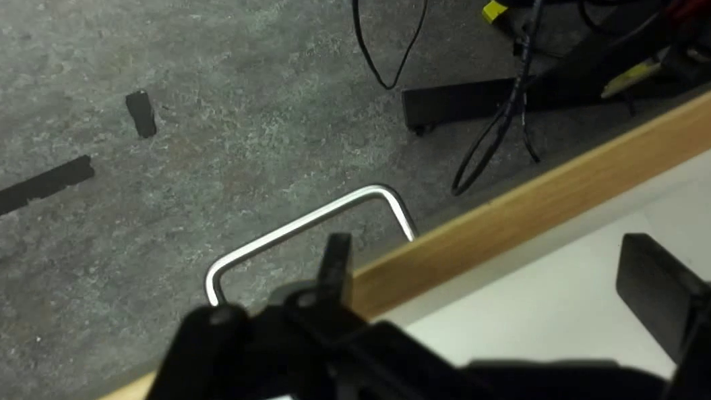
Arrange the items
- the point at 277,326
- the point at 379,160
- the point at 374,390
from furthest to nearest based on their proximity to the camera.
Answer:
the point at 379,160, the point at 277,326, the point at 374,390

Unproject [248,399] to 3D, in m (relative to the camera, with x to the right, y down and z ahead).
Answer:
(-0.024, 0.045, 0.115)

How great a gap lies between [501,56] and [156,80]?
729mm

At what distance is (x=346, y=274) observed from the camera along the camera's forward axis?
0.133 metres

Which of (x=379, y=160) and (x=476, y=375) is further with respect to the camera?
(x=379, y=160)

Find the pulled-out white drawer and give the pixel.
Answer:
(561, 309)

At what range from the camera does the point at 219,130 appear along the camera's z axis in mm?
1049

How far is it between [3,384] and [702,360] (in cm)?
129.8

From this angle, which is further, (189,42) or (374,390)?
(189,42)

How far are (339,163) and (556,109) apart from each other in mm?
462

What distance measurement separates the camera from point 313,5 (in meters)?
1.046

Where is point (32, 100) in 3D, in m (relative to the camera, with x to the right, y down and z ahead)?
(-0.675, -0.210, 1.079)

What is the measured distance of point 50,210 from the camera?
1065mm

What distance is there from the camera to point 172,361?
98 mm

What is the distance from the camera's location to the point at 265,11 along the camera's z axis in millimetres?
1053

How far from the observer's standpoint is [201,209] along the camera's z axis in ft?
3.435

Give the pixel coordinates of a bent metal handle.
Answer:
[298,224]

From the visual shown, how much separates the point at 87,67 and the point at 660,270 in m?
1.181

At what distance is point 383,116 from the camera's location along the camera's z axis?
102.7 cm
